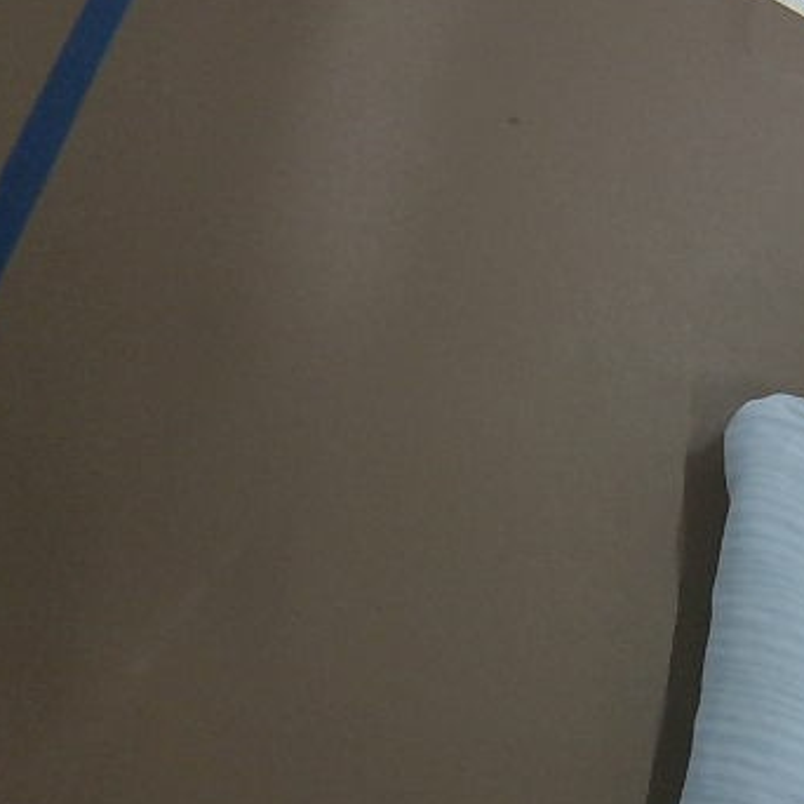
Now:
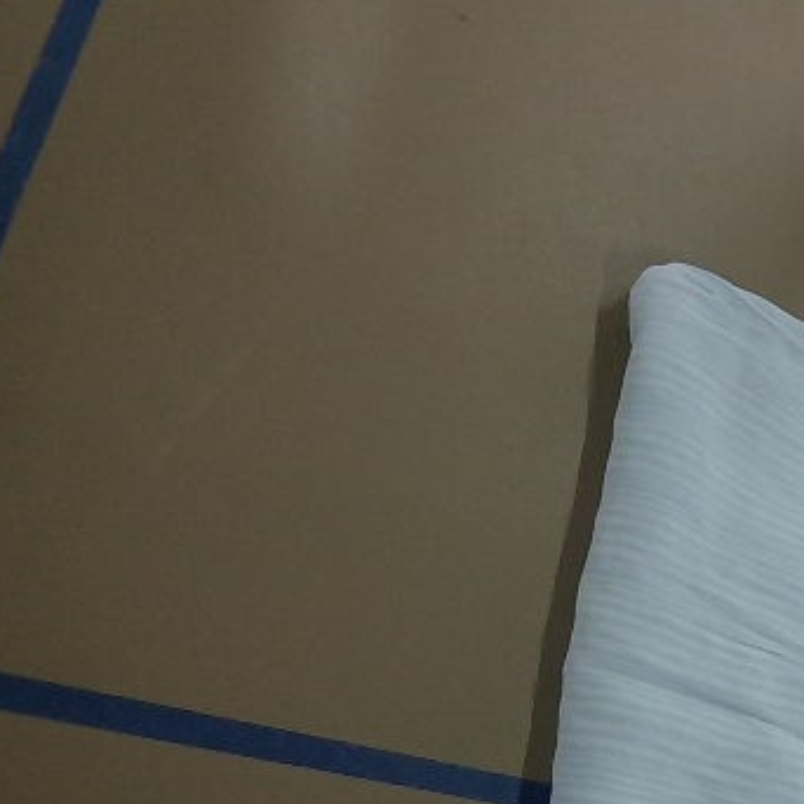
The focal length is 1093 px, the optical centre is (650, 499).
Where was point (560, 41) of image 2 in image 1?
[632, 142]
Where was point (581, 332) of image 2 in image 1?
[669, 486]
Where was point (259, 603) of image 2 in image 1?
out of view
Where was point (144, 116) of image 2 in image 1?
[125, 251]
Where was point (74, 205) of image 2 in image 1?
[30, 364]
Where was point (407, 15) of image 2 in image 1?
[451, 120]
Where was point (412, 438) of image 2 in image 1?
[460, 635]
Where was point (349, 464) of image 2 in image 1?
[378, 675]
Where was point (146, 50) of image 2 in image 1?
[131, 172]
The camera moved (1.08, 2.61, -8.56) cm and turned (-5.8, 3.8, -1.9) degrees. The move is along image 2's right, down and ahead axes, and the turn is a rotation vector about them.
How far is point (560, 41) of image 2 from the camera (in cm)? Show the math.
In image 1: (632, 142)
Lens distortion: small
Corrected for the turn = (632, 142) rotated by (5.8, -3.8, 1.9) degrees = (571, 12)
Disparity in y = 12 - 41 = -29 px
Pixels from centre = 12 - 499 = -487 px
Depth = (focal length × move down - pixels from centre × move ahead) / disparity = (1093 × 2.61 - (-487) × (-8.56)) / (-29) = (2852.73 - 4168.72) / (-29) = -1315.99 / (-29) = 45.4 cm
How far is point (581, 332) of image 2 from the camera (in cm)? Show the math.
In image 1: (669, 486)
Lens distortion: small
Corrected for the turn = (669, 486) rotated by (5.8, -3.8, 1.9) degrees = (599, 374)
Disparity in y = 374 - 332 = 42 px
Pixels from centre = 374 - 499 = -125 px
Depth = (focal length × move down - pixels from centre × move ahead) / disparity = (1093 × 2.61 - (-125) × (-8.56)) / 42 = (2852.73 - 1070) / 42 = 1782.73 / 42 = 42.4 cm
